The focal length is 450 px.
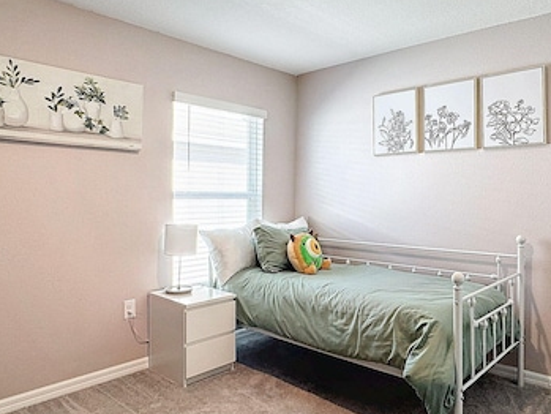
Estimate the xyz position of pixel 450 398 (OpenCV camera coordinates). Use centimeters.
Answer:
(83, 90, 210)

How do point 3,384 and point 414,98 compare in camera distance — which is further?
point 414,98

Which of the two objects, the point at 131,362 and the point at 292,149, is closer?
the point at 131,362

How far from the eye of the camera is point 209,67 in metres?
3.57

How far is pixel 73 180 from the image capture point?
288cm

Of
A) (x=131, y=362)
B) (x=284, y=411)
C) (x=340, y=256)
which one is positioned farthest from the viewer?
(x=340, y=256)

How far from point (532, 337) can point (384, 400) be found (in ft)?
3.43

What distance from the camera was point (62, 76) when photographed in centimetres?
279

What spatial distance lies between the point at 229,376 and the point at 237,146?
5.91 feet

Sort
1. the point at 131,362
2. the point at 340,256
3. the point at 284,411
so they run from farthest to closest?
the point at 340,256
the point at 131,362
the point at 284,411

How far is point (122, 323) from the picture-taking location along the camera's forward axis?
123 inches

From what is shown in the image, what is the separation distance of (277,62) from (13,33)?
1.95 metres

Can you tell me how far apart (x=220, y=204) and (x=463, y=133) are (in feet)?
6.33

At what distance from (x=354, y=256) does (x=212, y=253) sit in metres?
1.20

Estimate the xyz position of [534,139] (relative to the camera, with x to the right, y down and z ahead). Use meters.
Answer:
(1.64, -0.42, 2.73)

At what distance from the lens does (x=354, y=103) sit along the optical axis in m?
3.77

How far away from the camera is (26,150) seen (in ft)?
8.86

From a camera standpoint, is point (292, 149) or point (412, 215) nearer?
point (412, 215)

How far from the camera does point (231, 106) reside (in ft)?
12.1

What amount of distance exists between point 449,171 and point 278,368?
1826 mm

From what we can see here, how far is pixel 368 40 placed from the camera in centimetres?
329

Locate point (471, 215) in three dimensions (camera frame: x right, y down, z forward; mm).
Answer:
(1365, 58, 3051)

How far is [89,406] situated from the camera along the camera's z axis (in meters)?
2.67
